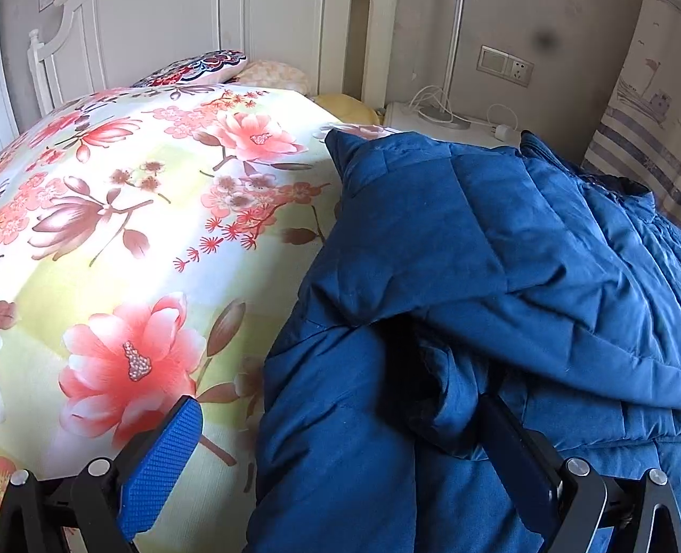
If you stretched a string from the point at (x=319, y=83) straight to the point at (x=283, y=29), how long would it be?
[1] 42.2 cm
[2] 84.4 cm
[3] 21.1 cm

3

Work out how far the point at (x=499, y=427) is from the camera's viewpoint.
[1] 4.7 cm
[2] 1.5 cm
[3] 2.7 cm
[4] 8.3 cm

4

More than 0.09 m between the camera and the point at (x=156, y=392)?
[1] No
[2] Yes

2

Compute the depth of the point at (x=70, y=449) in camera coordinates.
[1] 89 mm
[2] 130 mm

1

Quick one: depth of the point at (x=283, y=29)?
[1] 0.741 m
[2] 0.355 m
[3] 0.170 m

1

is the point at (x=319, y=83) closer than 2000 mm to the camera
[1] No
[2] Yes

2

